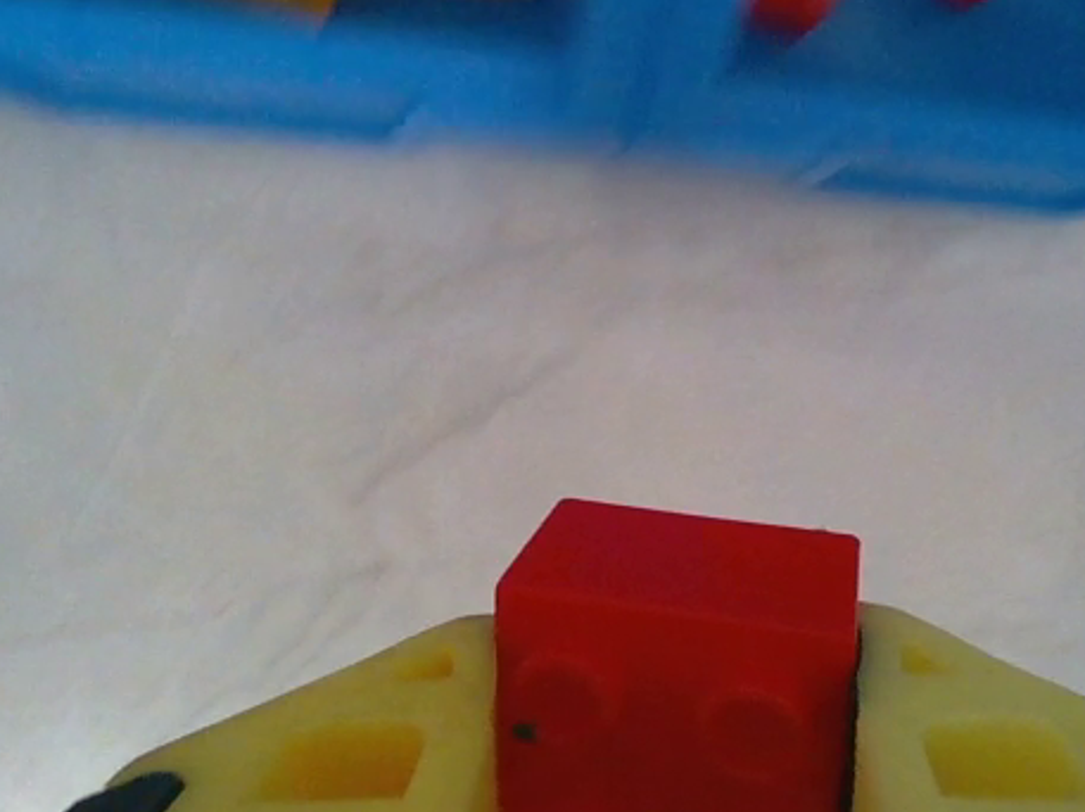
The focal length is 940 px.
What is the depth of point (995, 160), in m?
0.188
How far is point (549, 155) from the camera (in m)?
0.225
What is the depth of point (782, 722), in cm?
7.5
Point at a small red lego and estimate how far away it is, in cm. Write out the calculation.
Position in the image: (677, 649)
Opposite edges: (497, 692), (851, 698)
Span in pixels = sqrt((851 - 497)^2 + (698 - 692)^2) = 354 px
True span: about 2.9 cm
Distance from the camera = focal length * true span / span in pixels = 940 * 2.9 / 354 = 7.7 cm
